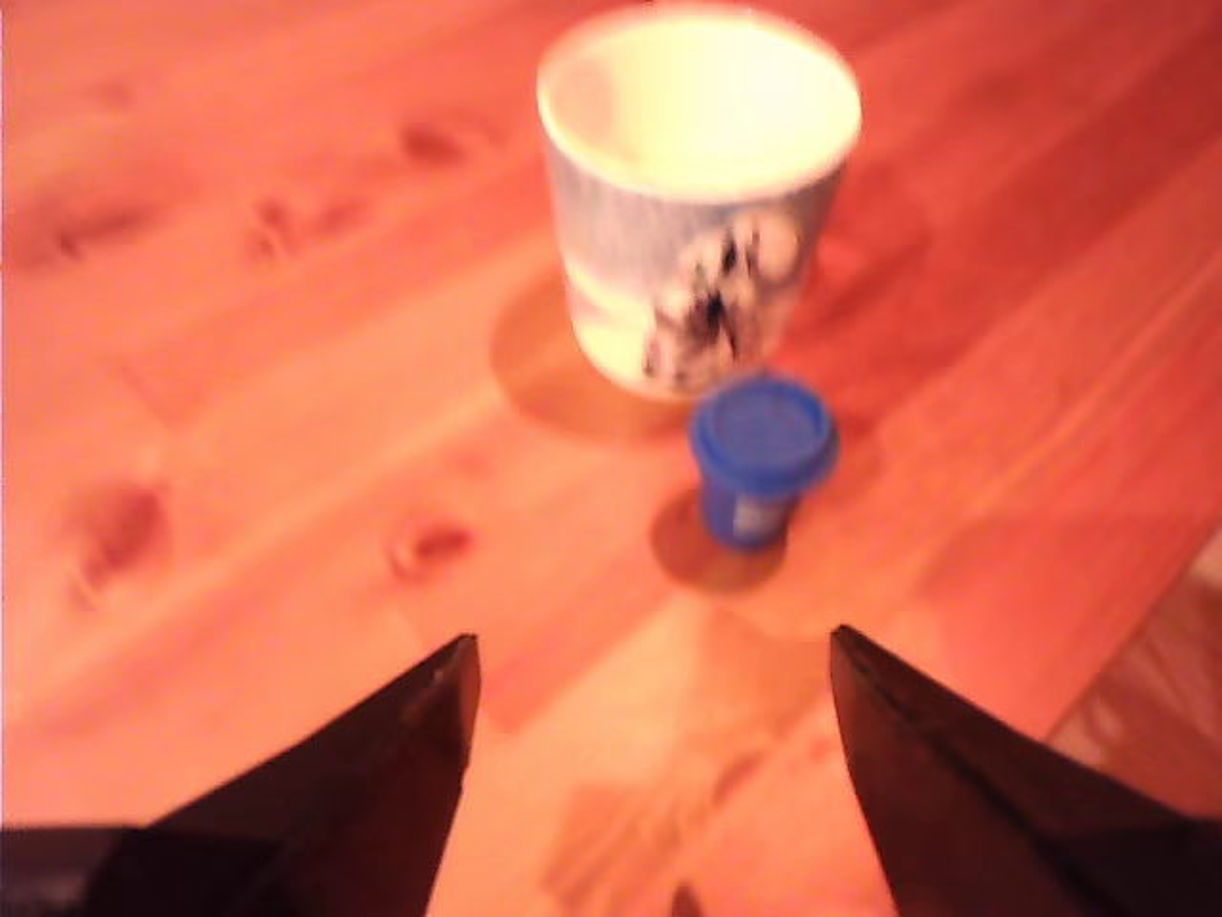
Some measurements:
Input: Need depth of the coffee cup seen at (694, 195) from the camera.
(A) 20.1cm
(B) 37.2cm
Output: (A) 20.1cm
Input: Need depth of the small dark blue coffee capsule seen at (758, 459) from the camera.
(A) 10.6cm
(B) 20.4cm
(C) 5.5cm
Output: (B) 20.4cm
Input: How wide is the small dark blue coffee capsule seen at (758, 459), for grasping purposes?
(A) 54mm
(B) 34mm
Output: (B) 34mm
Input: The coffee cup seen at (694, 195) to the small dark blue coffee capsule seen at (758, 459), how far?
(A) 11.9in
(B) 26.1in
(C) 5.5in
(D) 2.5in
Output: (D) 2.5in
